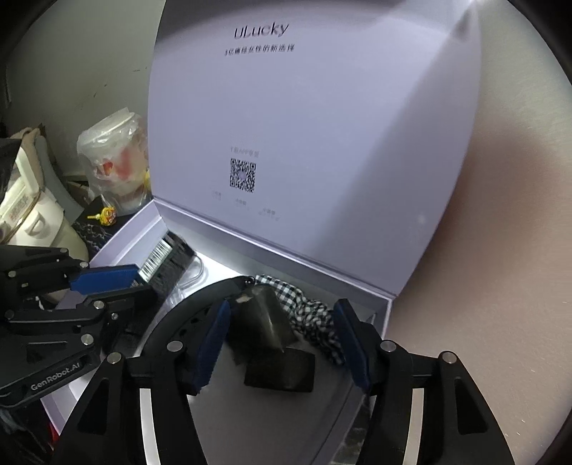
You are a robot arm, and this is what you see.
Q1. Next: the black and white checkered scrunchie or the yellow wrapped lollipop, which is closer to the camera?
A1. That's the black and white checkered scrunchie.

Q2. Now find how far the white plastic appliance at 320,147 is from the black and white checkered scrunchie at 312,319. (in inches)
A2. The distance is about 4.1 inches.

